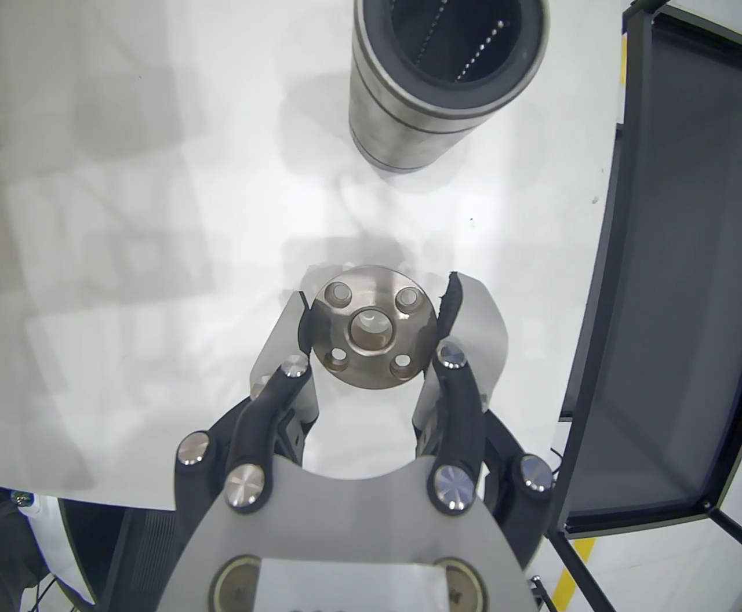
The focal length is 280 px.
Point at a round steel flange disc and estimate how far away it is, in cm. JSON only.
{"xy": [369, 328], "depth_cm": 10.9}
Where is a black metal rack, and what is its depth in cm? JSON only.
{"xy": [654, 230], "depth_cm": 34.5}
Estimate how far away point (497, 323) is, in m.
0.093
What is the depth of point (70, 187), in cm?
13.1
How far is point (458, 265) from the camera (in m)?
0.147
